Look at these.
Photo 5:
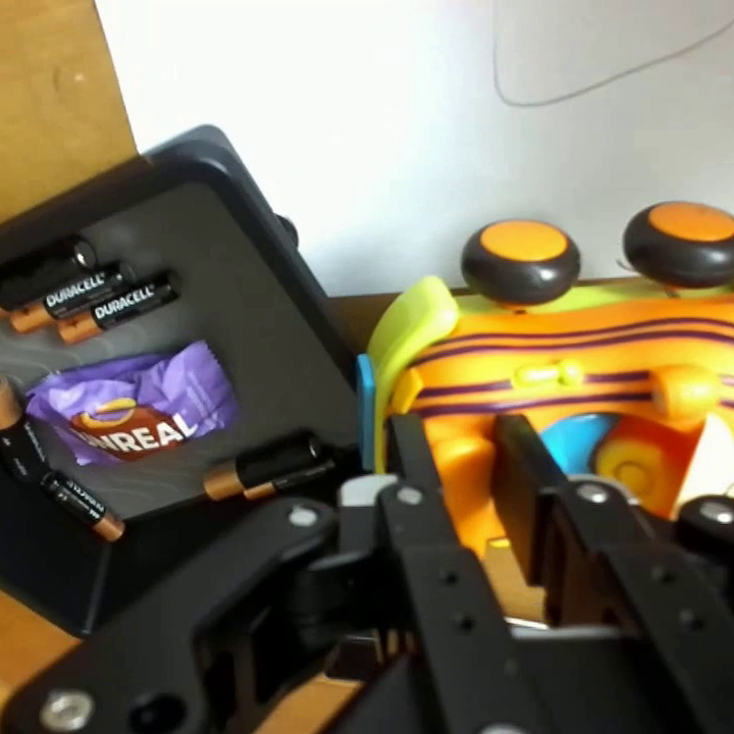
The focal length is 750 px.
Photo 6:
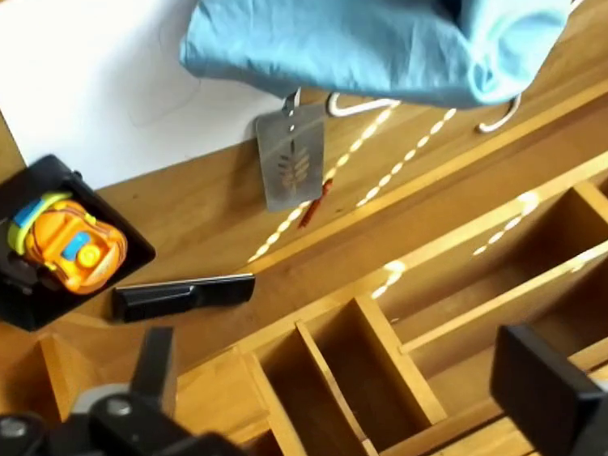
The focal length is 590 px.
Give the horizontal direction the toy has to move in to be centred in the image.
Right
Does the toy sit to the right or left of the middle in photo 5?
Right
